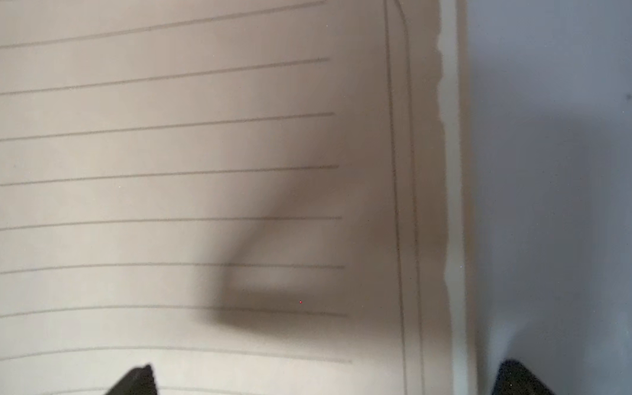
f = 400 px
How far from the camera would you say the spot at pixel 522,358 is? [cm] 9.7
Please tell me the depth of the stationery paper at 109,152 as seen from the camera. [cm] 10.9
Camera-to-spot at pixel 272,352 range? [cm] 11.3
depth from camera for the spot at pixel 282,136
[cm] 9.8
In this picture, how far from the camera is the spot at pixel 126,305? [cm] 12.0
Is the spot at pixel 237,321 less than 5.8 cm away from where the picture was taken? No
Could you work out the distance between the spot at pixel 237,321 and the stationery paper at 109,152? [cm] 5.7
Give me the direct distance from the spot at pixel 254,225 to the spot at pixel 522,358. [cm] 7.1
